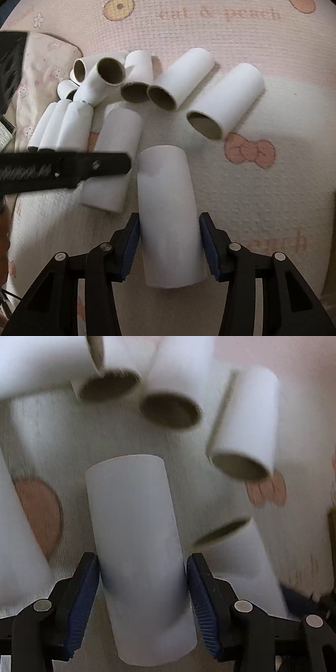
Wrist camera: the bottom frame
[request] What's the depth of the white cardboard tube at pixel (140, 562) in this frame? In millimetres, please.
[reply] 105 mm.
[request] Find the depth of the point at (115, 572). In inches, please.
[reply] 4.2 in.
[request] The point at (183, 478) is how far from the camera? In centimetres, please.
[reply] 15.5 cm.
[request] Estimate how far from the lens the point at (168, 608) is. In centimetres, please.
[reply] 10.7 cm.
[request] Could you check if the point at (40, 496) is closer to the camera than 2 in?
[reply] No.
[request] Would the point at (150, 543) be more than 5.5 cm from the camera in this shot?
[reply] Yes.
